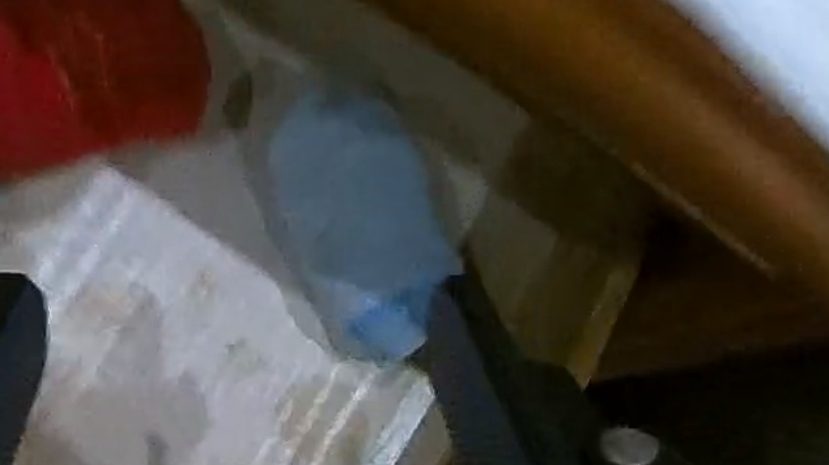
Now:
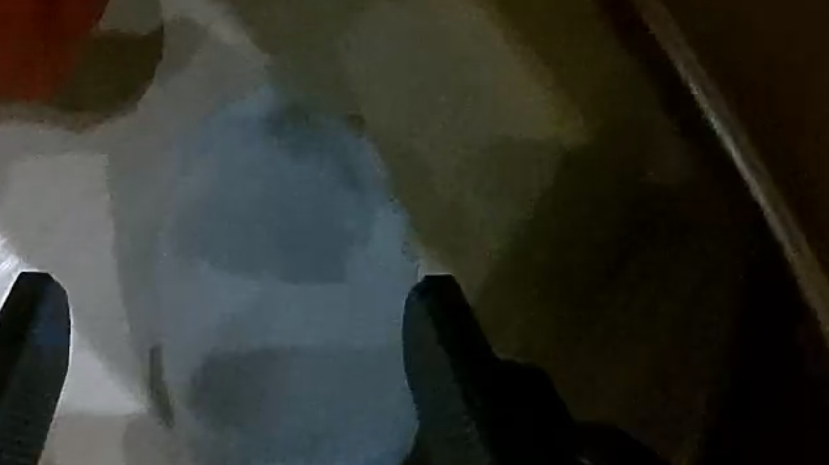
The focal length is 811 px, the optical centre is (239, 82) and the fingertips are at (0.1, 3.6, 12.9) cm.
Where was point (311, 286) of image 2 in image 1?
[370, 188]
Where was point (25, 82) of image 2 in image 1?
[175, 131]
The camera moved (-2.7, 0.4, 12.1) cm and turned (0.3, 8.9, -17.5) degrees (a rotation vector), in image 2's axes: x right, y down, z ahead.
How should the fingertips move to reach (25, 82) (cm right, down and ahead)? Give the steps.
In image 1: (175, 131)
Lens distortion: too large to triangulate
Depth ≈ 16.3 cm
Right of the camera = (x - centre x) * depth / focal length = (25 - 239) * 16.3 / 811 = -4.3 cm
Down from the camera = (y - centre y) * depth / focal length = (82 - 82) * 16.3 / 811 = 0.0 cm
Offset = (right, down, depth) - fingertips = (-4.3, 0.0, 16.3) - (0.1, 3.6, 12.9) = (-4.4, -3.6, 3.4) cm
Between the fingers? no
